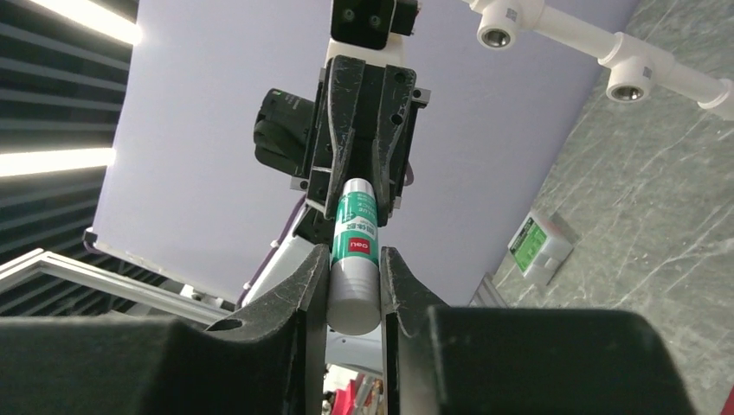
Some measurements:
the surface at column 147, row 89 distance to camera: 77 centimeters
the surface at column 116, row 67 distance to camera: 305 centimeters
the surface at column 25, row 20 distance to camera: 232 centimeters
